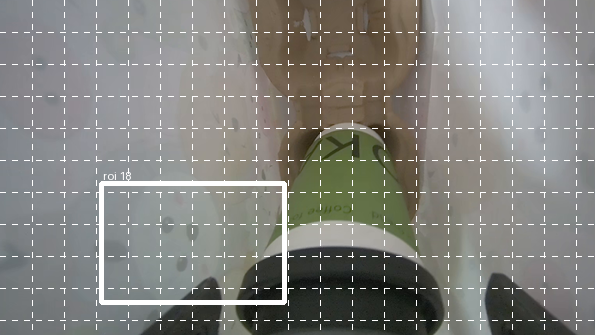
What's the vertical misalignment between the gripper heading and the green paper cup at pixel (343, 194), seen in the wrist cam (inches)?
0.7 inches up.
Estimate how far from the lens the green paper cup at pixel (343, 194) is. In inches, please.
4.6 inches.
